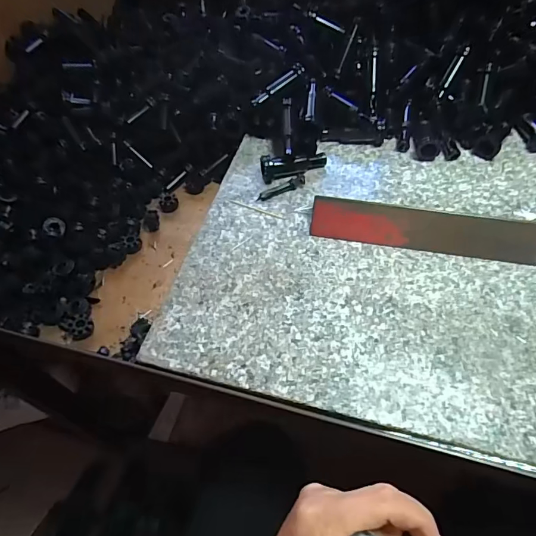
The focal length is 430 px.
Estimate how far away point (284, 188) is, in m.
0.41
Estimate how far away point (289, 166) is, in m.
0.41
